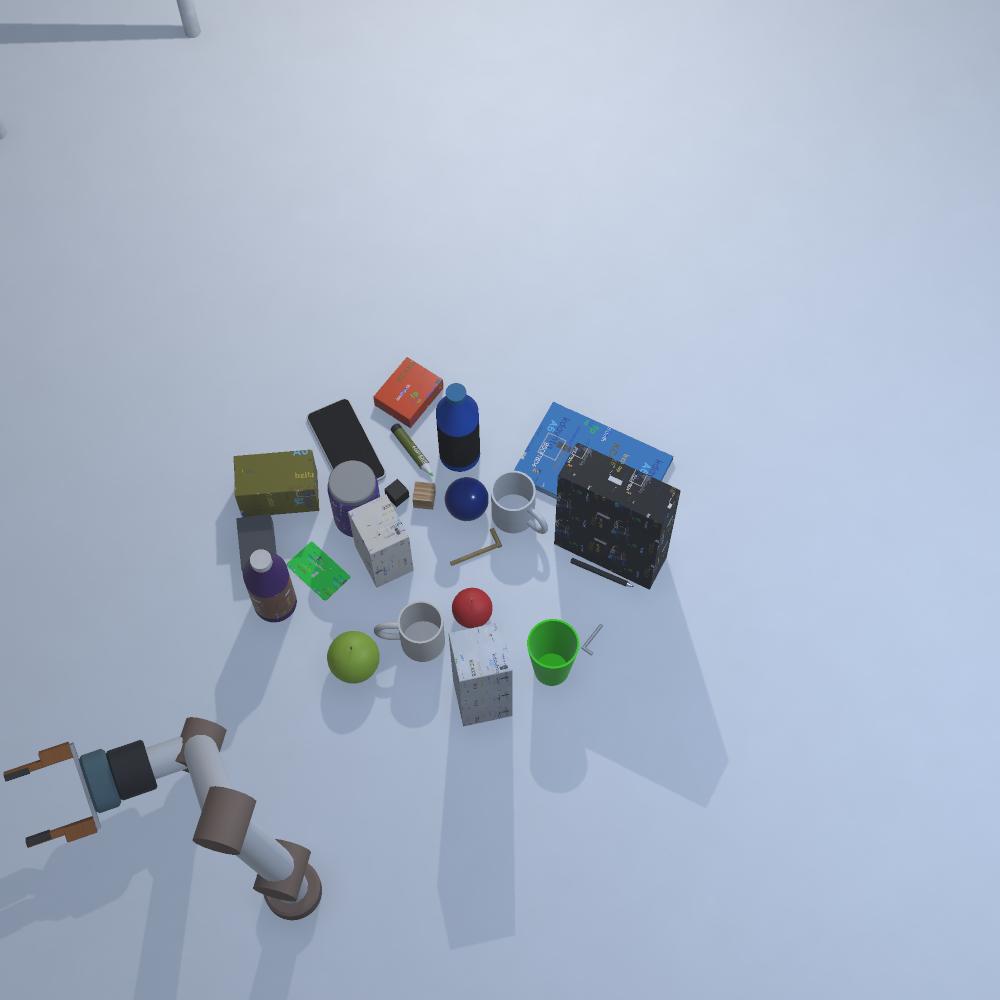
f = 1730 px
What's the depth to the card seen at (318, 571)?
2.59 m.
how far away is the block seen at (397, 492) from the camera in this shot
2.62 m.
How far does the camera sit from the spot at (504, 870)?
2.40 m.
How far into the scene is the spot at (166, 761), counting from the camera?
2.38 m.
